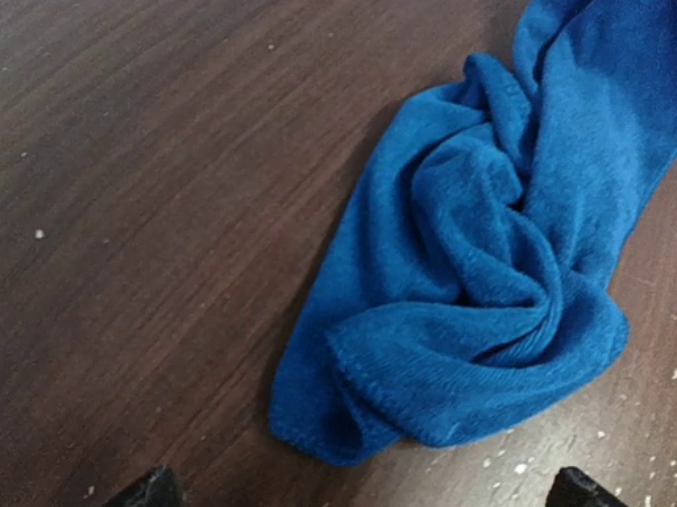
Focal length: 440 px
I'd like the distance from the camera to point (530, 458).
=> 15.4 centimeters
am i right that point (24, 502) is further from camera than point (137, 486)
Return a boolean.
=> true
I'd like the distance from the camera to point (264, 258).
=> 17.9 centimeters
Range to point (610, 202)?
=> 18.6 centimeters
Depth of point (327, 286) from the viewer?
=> 17.3 centimeters
